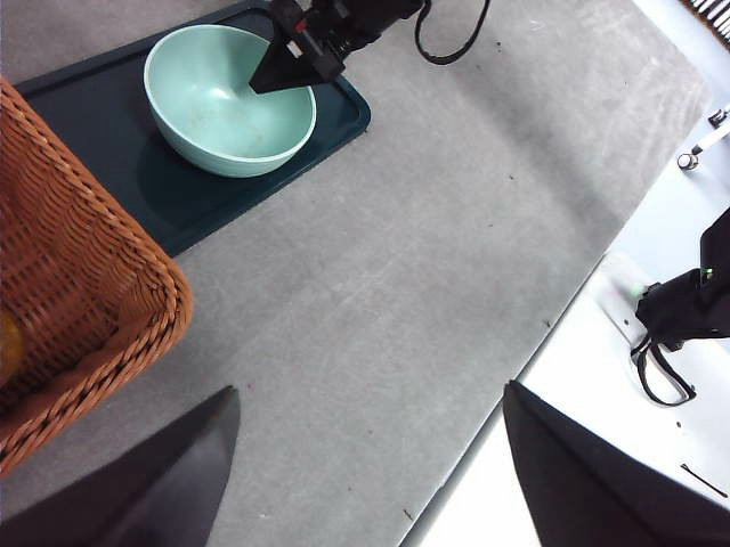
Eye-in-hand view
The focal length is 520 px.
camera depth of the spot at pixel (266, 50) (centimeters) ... 39.2
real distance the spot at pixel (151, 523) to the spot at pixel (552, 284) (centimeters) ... 47.3
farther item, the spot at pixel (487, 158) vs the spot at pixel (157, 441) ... spot at pixel (487, 158)
